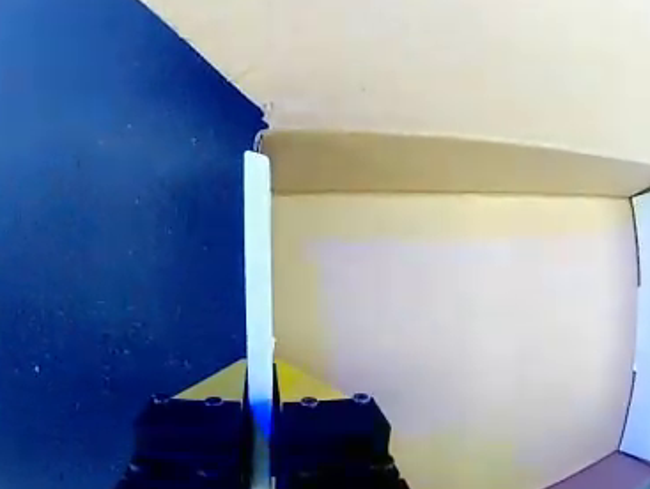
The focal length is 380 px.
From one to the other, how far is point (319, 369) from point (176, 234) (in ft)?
0.214

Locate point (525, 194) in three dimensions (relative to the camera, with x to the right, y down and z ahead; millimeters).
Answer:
(79, -18, 131)

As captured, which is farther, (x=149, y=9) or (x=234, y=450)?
(x=149, y=9)

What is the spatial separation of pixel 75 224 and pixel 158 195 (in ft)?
0.115

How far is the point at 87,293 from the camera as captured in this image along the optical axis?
113 millimetres

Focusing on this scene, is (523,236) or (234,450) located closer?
(234,450)

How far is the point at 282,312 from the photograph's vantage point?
115 millimetres

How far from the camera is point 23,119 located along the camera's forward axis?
0.114 metres

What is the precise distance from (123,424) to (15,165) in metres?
0.113

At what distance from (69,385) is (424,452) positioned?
133 millimetres

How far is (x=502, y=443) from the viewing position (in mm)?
123

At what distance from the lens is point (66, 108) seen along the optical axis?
0.117m

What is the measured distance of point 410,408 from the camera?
119mm

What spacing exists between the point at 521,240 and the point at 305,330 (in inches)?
3.45

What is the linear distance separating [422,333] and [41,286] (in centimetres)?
13.9

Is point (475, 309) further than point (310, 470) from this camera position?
Yes

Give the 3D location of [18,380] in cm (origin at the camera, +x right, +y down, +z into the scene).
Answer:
(-11.9, 5.8, 10.5)

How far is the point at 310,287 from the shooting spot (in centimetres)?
11.7

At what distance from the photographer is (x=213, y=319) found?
0.118m

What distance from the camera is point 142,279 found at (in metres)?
0.116

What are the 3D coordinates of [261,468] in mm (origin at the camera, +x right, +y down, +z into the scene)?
(-14, 59, 85)
